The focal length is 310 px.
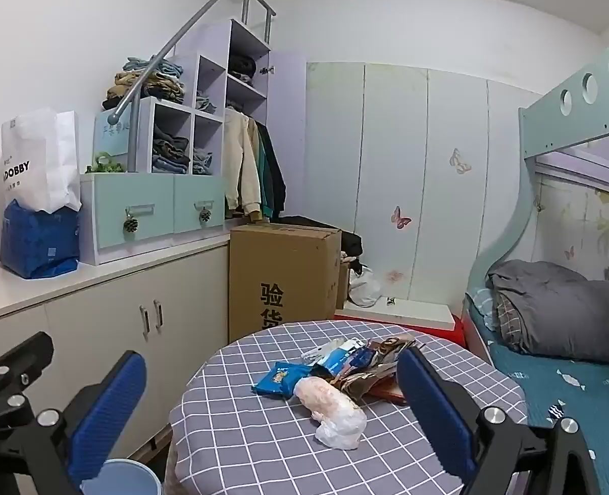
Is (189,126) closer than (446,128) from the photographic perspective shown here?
Yes

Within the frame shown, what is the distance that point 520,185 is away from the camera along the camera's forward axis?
1.54 m

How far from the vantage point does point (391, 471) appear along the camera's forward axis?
0.29 metres

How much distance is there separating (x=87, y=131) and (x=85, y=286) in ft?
2.49

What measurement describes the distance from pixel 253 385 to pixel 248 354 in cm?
10.4

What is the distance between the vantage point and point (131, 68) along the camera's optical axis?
3.398 feet

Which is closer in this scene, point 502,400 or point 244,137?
point 502,400

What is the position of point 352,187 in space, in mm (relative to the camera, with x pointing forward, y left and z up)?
(1875, -298, 366)

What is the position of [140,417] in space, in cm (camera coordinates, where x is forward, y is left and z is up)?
(88.3, 57.8, -61.3)

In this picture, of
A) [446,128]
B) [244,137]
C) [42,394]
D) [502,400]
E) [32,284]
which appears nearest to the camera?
[502,400]

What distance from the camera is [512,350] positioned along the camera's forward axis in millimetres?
1098

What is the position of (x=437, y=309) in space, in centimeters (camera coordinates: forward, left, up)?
(171.5, -80.0, -35.6)

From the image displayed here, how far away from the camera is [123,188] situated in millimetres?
887

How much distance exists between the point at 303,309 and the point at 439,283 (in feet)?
3.23

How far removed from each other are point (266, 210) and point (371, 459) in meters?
1.36

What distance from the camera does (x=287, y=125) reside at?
184.3 centimetres

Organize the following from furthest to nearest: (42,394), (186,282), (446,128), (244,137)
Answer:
1. (446,128)
2. (244,137)
3. (186,282)
4. (42,394)

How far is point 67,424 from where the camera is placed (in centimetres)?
5.6

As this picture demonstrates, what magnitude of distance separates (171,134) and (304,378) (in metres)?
1.20

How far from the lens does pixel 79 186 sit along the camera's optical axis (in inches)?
29.90

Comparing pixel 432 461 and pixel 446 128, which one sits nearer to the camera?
pixel 432 461

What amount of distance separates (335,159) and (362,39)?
86.9 centimetres

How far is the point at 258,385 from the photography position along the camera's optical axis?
0.45 meters
